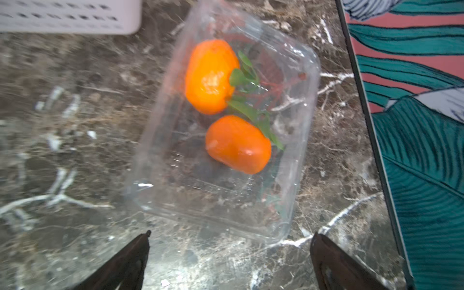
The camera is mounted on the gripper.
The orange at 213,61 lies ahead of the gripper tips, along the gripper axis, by 10.4 cm.
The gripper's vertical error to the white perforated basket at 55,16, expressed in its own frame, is 12.4 cm up.
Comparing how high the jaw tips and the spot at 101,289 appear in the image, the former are higher.
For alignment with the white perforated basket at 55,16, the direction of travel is left.
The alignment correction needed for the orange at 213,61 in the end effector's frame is 1.6 cm left and 8.8 cm up.
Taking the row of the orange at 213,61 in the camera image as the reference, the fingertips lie below it.
